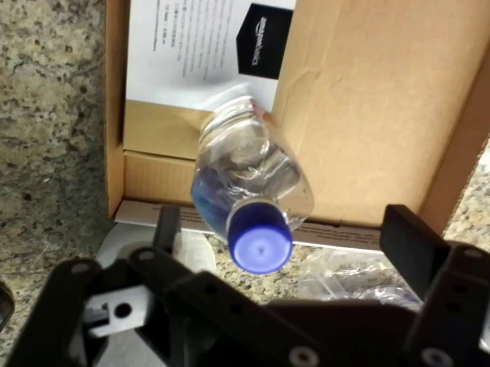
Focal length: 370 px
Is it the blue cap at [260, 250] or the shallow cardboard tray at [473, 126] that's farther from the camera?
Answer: shallow cardboard tray
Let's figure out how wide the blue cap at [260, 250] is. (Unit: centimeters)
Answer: 2.9
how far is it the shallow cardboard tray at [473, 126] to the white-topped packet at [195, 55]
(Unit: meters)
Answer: 0.254
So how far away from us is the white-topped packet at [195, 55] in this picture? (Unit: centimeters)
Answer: 30.8
